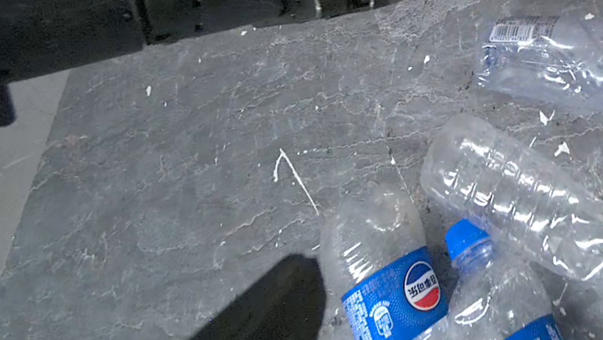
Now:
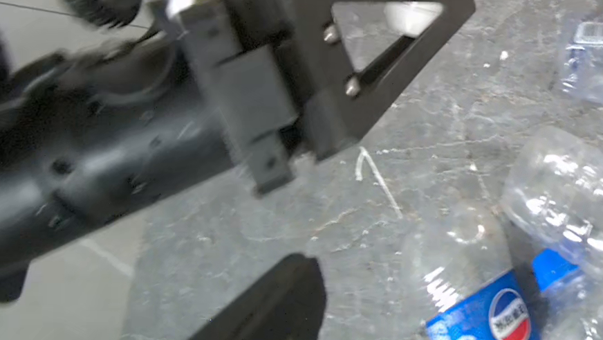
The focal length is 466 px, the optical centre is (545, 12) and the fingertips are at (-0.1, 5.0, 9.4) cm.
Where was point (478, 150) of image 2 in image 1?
[399, 146]
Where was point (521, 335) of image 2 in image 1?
[432, 300]
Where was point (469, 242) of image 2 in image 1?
[386, 229]
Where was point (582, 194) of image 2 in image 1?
[492, 174]
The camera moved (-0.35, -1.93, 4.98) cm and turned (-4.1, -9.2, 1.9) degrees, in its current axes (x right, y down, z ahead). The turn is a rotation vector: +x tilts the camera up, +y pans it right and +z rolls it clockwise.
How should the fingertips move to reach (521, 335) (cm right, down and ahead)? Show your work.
Match in image 1: (432, 300)
Lens distortion: small
With the camera's turn undone = (432, 300) rotated by (4.1, 9.2, -1.9) degrees = (520, 252)
Shift in y = 252 − 335 = -83 px
Pixels from centre = 252 − 12 = 240 px
Depth = (focal length × move down − pixels from centre × move ahead) / shift = (466 × (-1.93) − 240 × 4.98) / (-83) = (-899.38 − 1195.2) / (-83) = -2094.58 / (-83) = 25.2 cm
Right of the camera ≈ -1.2 cm
Down from the camera ≈ 16.4 cm
Offset = (right, down, depth) − fingertips = (-1.2, 16.4, 25.2) − (-0.1, 5.0, 9.4) = (-1.1, 11.4, 15.8) cm
Between the fingers? no
